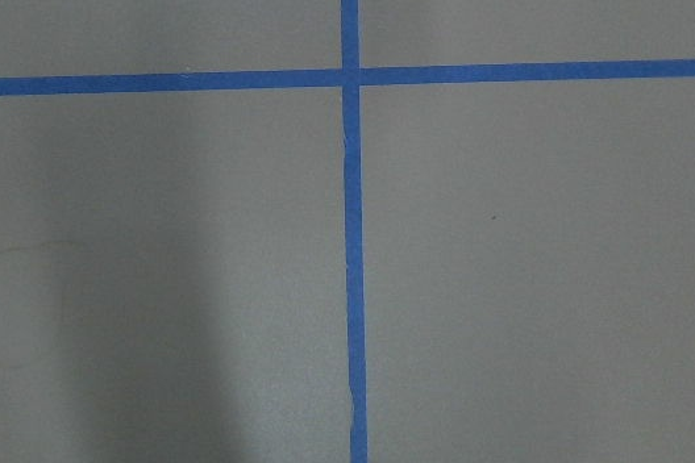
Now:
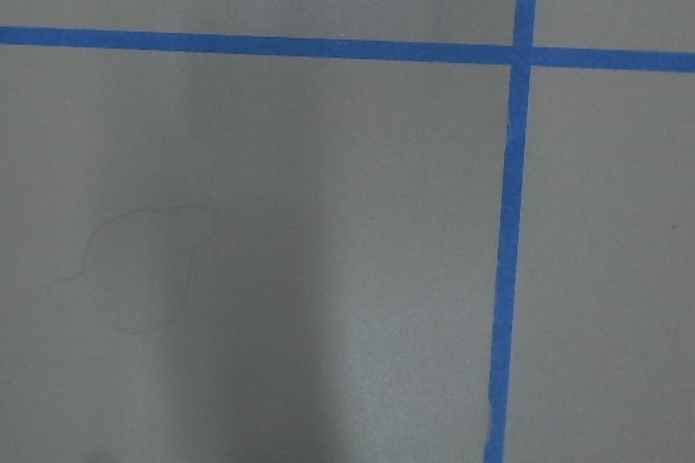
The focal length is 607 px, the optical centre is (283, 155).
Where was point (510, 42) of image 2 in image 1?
[339, 66]
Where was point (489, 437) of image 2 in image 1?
[353, 422]
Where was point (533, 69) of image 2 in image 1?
[362, 88]
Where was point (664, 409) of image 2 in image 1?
[500, 378]
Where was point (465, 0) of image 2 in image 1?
[296, 30]
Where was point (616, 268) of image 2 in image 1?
[449, 259]
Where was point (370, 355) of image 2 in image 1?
[241, 361]
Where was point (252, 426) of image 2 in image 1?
[137, 441]
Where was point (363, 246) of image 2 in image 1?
[225, 262]
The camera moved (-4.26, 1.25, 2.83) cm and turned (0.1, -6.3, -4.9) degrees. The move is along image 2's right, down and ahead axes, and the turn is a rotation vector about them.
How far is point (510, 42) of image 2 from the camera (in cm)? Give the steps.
Match in image 1: (339, 66)
Lens distortion: small
Corrected for the turn = (339, 66) rotated by (-0.1, 6.3, 4.9) degrees = (415, 74)
Shift in x = 415 - 510 = -95 px
Pixels from centre = 415 - 283 = 132 px
Depth = (focal length × move right - pixels from centre × move ahead) / shift = (607 × (-4.26) - 132 × 2.83) / (-95) = (-2585.82 - 373.56) / (-95) = -2959.38 / (-95) = 31.2 cm
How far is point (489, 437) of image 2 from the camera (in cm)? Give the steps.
Match in image 1: (353, 422)
Lens distortion: small
Corrected for the turn = (353, 422) rotated by (-0.1, 6.3, 4.9) degrees = (398, 436)
Shift in x = 398 - 489 = -91 px
Pixels from centre = 398 - 283 = 115 px
Depth = (focal length × move right - pixels from centre × move ahead) / shift = (607 × (-4.26) - 115 × 2.83) / (-91) = (-2585.82 - 325.45) / (-91) = -2911.27 / (-91) = 32.0 cm
